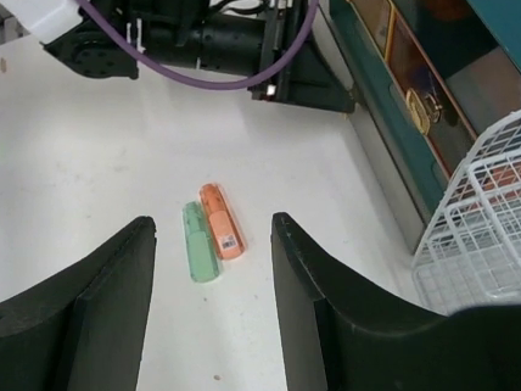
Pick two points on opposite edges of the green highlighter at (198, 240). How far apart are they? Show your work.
Real size ~ 8.4 cm
Edge pixels: (191, 202), (206, 281)
Size in the image = sqrt((206 - 191)**2 + (281 - 202)**2) = 80 px
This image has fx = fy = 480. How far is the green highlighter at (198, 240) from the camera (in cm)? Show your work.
Distance = focal length * real size / size in the image = 480 * 8.4 / 80 = 50.4 cm
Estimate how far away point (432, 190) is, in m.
0.42
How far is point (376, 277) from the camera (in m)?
0.44
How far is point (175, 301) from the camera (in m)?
0.46
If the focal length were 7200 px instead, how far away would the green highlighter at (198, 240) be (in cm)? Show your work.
Distance = focal length * real size / size in the image = 7200 * 8.4 / 80 = 756.0 cm
